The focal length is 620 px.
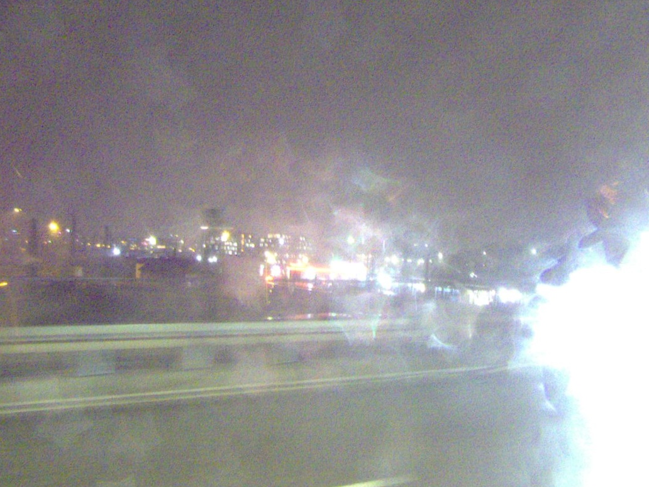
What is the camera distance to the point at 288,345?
32.7 ft

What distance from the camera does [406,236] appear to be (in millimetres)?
37289

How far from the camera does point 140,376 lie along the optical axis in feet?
24.8

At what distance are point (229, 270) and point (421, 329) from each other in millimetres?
3698

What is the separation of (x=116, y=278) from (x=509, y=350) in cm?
684

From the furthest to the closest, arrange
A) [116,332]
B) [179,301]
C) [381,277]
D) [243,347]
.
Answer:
[381,277] → [179,301] → [243,347] → [116,332]

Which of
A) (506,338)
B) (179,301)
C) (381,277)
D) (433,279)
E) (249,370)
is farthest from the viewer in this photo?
(433,279)

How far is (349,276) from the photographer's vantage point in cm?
1281

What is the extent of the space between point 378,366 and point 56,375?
438cm

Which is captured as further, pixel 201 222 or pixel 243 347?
pixel 201 222

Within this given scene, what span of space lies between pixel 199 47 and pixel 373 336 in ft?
32.9

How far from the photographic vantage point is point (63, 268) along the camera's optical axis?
33.5 ft

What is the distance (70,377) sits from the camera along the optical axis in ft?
24.0

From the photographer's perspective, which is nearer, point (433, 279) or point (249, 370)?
point (249, 370)

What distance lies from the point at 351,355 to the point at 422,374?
1210mm

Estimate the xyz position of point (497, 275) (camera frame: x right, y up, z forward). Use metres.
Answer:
(4.20, -0.76, 15.15)

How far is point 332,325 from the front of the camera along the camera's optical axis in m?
9.12

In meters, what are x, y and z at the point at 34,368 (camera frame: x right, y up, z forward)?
(-3.63, -1.51, 7.62)

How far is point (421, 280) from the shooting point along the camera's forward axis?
13850mm

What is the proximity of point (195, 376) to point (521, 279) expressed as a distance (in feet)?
34.2

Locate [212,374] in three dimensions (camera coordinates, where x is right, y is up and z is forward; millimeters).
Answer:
(-1447, -1629, 7890)

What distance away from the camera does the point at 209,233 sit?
22.0m

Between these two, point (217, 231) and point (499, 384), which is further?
point (217, 231)
